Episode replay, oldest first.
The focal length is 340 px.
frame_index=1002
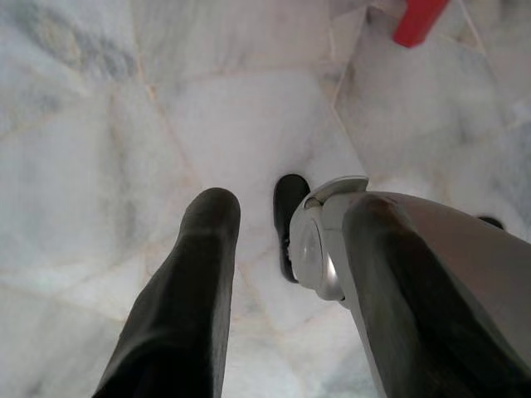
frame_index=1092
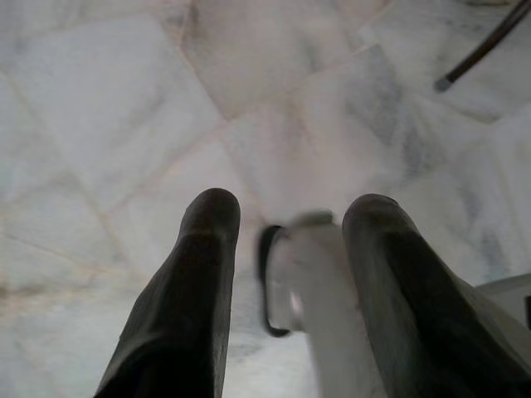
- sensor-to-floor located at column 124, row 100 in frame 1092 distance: 63 centimeters.
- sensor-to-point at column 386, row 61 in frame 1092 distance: 65 centimeters.
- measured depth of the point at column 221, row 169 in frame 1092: 63 centimeters.
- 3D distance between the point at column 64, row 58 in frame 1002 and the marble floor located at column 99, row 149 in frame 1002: 18 centimeters.
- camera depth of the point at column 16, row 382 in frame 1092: 61 centimeters.
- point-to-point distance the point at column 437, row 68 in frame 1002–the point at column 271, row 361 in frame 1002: 64 centimeters.
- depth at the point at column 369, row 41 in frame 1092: 65 centimeters.
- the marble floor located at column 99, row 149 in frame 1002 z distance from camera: 63 centimeters.
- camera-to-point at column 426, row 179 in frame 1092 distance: 65 centimeters.
